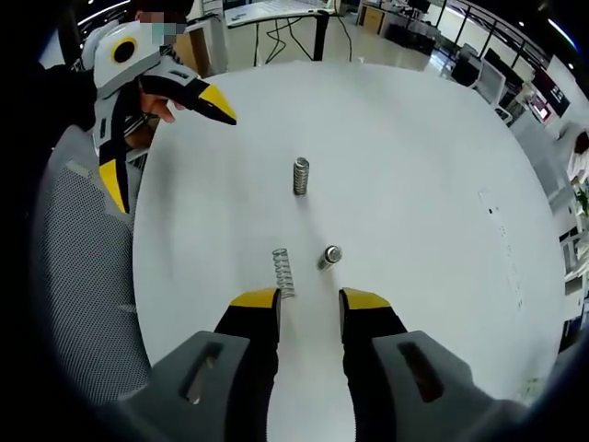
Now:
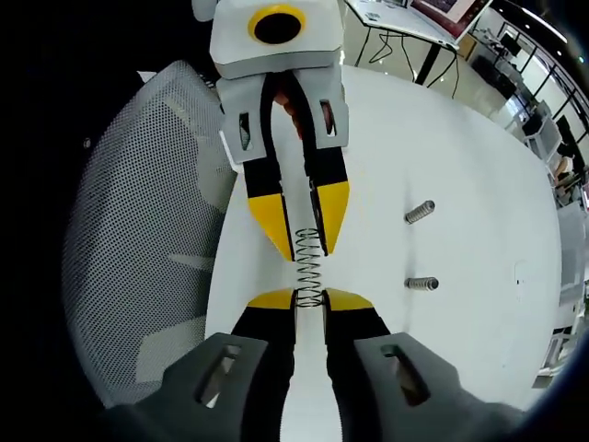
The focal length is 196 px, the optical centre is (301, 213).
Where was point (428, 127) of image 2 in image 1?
[312, 94]
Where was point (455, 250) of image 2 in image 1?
[374, 201]
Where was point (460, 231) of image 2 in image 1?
[376, 179]
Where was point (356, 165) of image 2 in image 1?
[230, 158]
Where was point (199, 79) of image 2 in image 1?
[87, 137]
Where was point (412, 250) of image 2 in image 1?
[311, 220]
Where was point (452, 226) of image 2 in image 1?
[362, 177]
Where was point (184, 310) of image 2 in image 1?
[126, 345]
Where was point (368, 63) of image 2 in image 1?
[267, 64]
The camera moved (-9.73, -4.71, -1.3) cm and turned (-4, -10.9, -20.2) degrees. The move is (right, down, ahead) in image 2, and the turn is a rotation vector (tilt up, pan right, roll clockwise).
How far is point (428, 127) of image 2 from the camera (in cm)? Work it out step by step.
Match in image 1: (312, 94)
Lens distortion: too large to triangulate
Depth ≈ 31.9 cm
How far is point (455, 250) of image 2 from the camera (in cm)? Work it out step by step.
Match in image 1: (374, 201)
Lens distortion: too large to triangulate
Depth ≈ 23.0 cm
